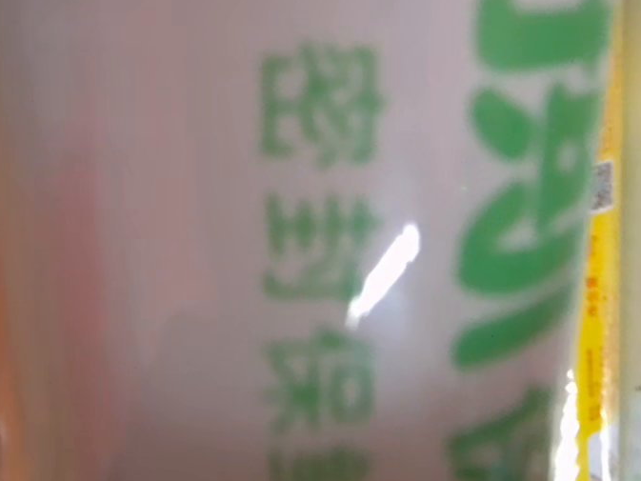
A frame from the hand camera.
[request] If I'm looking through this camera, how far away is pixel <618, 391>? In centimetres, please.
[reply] 16.9 cm
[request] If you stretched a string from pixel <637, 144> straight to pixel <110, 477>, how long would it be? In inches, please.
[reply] 5.2 in
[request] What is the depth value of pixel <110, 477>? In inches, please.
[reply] 2.5 in
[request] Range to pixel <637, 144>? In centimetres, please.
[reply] 15.0 cm
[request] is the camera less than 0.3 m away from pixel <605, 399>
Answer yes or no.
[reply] yes
